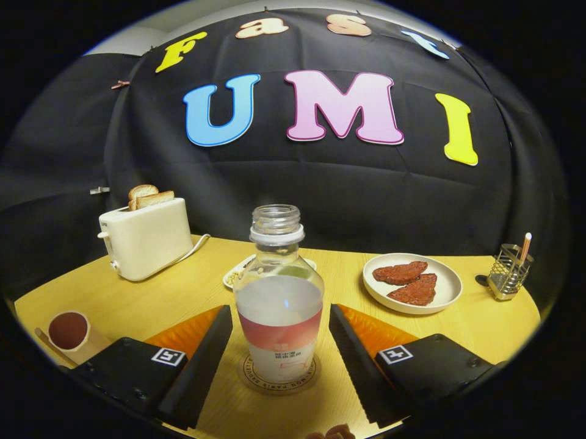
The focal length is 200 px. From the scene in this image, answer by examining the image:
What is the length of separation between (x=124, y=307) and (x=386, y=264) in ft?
1.732

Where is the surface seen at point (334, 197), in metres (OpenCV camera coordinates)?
(0.119, -0.073, 0.560)

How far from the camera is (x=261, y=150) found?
1.869 feet

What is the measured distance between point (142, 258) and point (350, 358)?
419 mm

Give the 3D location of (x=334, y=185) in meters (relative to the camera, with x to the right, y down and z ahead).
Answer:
(0.119, -0.111, 0.553)

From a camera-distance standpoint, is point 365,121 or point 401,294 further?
point 365,121

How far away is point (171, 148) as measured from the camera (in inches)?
24.87

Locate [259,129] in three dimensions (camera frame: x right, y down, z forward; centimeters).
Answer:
(-10.1, -32.0, 55.4)

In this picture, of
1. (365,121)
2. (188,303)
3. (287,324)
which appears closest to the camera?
(287,324)

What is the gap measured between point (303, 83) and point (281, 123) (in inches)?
7.25

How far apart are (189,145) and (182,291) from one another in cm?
58.5

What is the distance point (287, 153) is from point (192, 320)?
544 millimetres

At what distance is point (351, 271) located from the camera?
38.0cm

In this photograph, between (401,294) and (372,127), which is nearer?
(401,294)

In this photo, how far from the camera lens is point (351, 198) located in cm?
55.1

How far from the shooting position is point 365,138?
1.643ft

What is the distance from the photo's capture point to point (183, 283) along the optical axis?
0.332 meters

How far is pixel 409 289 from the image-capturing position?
0.281 m

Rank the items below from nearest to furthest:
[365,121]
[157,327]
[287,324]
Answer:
[287,324]
[157,327]
[365,121]

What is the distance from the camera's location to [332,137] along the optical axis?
521 mm

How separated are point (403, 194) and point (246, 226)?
1.641 feet

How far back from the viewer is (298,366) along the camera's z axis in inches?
4.85

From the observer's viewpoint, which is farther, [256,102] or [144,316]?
[256,102]
